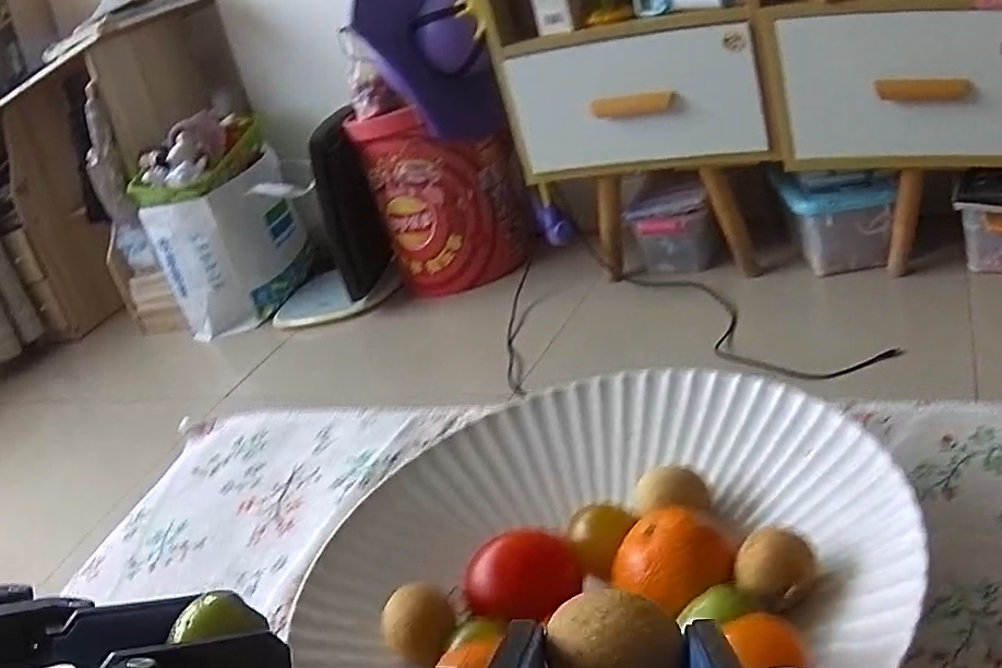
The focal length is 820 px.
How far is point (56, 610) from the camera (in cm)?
18.3
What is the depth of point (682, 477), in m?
0.28
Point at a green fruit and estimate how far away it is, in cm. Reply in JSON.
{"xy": [215, 613], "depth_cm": 19.9}
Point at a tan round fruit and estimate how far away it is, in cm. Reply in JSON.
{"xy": [616, 647], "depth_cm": 12.7}
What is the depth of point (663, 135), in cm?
105.0
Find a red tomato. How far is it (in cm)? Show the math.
Position in the image: (524, 574)
Opposite edges: (465, 569), (582, 579)
Size in the image = sqrt((582 - 465)^2 + (579 - 569)^2) = 117 px
True size ≈ 3.9 cm
Depth = focal length * true size / size in the image = 820 * 3.9 / 117 = 27.3 cm
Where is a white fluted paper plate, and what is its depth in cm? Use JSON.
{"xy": [779, 455], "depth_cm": 28.5}
